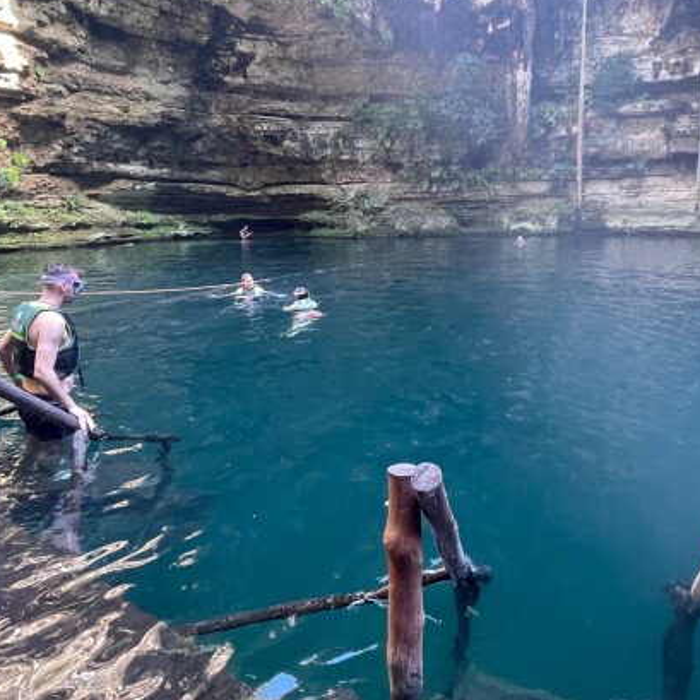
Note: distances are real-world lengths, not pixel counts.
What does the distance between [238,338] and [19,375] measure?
4753 millimetres

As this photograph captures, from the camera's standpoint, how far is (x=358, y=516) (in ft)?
15.2

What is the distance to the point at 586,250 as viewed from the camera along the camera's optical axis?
1888 centimetres

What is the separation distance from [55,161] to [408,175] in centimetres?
1351

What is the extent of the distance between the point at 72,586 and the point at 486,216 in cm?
2366

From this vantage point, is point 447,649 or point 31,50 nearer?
point 447,649

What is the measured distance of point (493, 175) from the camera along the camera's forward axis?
25.0 m

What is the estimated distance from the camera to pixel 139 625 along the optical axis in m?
3.25

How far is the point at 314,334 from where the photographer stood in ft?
32.5

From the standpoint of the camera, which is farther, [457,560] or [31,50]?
[31,50]

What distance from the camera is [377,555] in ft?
13.6

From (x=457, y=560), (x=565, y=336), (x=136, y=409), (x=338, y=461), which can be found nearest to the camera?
(x=457, y=560)

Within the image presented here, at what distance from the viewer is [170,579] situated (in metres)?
3.92

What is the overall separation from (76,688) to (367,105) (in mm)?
24401

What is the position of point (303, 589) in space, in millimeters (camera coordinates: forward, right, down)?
(3846, -271, 1516)

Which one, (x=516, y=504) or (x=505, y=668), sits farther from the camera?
(x=516, y=504)

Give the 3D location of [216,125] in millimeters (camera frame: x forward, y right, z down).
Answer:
(21981, -5113, -8789)

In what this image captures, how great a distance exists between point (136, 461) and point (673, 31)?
87.3 ft

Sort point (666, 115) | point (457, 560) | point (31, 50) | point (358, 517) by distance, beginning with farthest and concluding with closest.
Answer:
1. point (666, 115)
2. point (31, 50)
3. point (358, 517)
4. point (457, 560)

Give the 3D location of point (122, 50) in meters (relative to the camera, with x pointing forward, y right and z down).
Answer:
(19.79, -7.85, -10.49)

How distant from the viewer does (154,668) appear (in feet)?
9.67

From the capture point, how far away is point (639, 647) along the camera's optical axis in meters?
3.21

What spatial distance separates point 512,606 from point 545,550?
2.15 feet
